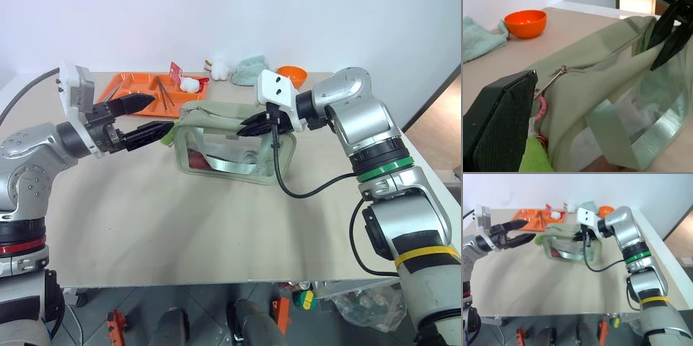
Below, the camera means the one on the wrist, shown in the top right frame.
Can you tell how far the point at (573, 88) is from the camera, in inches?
That's 7.2 inches.
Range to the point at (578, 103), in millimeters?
I'd say 177 millimeters.
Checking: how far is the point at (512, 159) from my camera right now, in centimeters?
The point at (512, 159) sits about 7.9 centimeters away.
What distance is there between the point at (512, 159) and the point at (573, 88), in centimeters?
Just about 10.6 centimeters.
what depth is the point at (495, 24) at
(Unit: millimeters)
It's 741 millimeters away.
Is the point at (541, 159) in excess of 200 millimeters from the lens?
no
